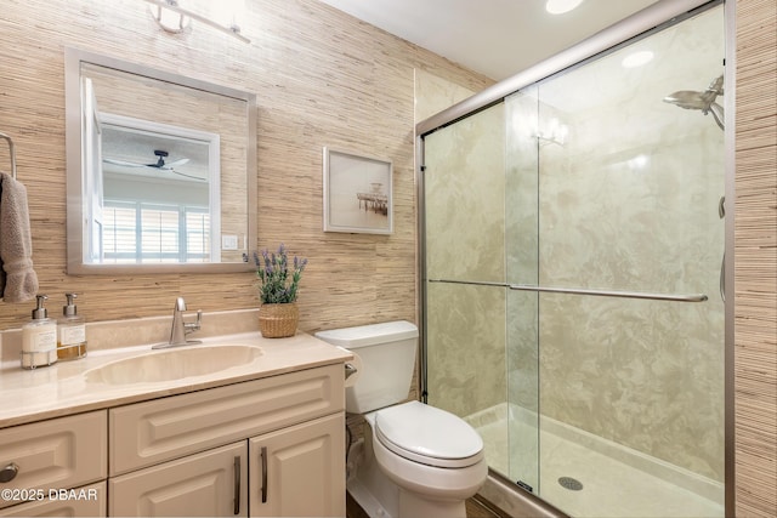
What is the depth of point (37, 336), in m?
0.98
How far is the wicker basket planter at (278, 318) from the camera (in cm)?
136.7
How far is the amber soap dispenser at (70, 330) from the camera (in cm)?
107.4
